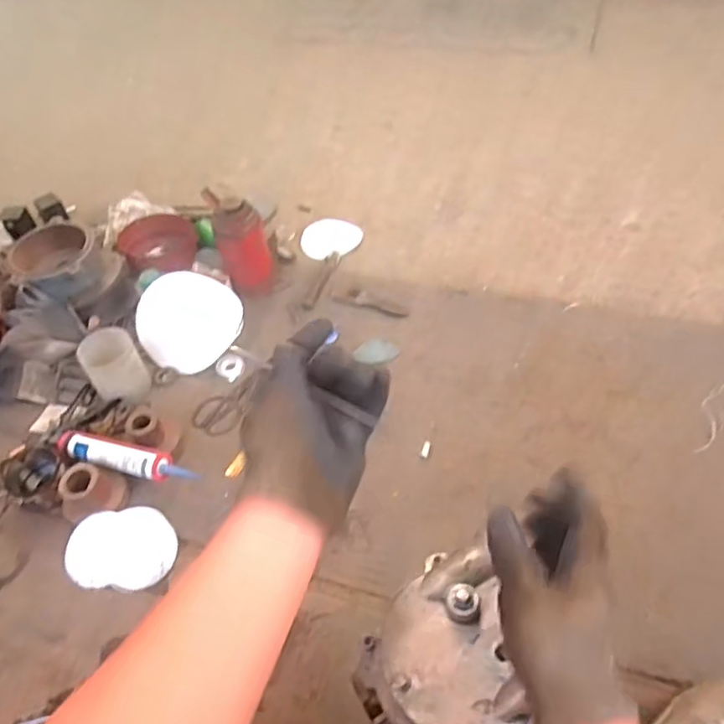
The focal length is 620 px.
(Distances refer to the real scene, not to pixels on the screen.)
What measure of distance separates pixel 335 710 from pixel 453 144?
1724mm

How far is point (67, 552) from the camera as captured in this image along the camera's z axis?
1.132m

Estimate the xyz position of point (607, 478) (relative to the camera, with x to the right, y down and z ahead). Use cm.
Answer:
(47.3, 22.5, 118.6)

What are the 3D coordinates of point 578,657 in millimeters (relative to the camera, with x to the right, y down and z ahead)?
(144, 196, 409)

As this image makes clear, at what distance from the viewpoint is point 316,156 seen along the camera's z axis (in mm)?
2095

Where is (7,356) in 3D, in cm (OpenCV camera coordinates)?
(-78.0, -1.2, 135.5)

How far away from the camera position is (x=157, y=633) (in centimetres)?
38.7

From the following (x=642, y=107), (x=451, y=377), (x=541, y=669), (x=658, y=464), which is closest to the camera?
(x=541, y=669)

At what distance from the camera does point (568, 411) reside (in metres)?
1.269

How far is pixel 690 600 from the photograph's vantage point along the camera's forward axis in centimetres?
100.6

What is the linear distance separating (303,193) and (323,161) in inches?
8.26

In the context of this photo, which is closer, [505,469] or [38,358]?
[505,469]

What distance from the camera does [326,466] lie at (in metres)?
0.438

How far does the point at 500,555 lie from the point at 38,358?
1251mm

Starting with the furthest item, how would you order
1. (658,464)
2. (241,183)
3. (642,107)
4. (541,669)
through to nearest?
(642,107)
(241,183)
(658,464)
(541,669)

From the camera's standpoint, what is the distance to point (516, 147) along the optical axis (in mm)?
2032

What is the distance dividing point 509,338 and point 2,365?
1124 millimetres

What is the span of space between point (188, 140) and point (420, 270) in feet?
3.712

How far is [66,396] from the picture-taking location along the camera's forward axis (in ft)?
4.585

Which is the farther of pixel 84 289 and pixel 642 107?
pixel 642 107

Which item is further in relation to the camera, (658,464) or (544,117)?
(544,117)

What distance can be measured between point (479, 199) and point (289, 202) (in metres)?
0.577

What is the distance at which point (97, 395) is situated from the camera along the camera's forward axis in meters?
1.385
